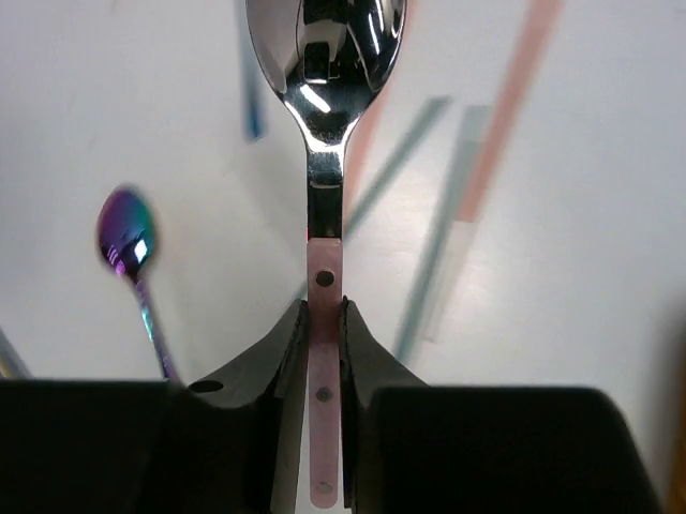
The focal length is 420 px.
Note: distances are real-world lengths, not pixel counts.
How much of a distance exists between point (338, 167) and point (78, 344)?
280 mm

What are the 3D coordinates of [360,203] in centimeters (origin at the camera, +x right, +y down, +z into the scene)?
(1.2, -4.3, 30.1)

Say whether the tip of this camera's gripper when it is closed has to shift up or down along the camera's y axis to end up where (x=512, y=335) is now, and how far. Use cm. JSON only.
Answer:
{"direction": "down", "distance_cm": 3.4}

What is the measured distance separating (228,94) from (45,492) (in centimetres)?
31.9

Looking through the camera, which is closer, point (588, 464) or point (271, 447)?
point (588, 464)

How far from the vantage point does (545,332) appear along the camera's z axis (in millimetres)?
294

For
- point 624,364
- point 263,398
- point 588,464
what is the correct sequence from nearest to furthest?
point 588,464 → point 263,398 → point 624,364

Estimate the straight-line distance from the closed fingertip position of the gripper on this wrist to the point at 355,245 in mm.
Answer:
155

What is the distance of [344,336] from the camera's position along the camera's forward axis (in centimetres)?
10.7

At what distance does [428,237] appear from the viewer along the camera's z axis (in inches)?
11.75

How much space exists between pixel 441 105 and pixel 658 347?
229 millimetres

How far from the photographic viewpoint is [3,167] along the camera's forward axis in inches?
12.42

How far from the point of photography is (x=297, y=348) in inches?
4.06

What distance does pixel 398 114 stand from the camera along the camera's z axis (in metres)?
0.30

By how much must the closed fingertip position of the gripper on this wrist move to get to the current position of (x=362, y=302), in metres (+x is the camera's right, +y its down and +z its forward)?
(0.020, 0.011, 0.151)

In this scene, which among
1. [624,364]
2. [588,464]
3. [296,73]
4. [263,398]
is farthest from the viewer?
[624,364]

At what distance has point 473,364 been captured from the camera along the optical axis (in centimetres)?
29.5

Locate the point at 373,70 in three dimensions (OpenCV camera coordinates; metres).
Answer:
(0.009, -0.059, 0.128)

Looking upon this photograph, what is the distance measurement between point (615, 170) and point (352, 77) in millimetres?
253

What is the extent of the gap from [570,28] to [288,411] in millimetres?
339

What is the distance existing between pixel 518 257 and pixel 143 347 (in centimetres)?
27.9

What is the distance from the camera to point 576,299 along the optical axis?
29.3 centimetres

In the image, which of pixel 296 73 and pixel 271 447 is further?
pixel 296 73

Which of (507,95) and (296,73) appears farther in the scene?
(507,95)

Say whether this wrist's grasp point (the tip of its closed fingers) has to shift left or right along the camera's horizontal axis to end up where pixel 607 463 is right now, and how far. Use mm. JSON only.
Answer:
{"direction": "right", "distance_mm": 25}

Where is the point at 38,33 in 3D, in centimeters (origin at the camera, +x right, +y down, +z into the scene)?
(-23.2, -17.5, 31.7)

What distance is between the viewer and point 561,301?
29.4 centimetres
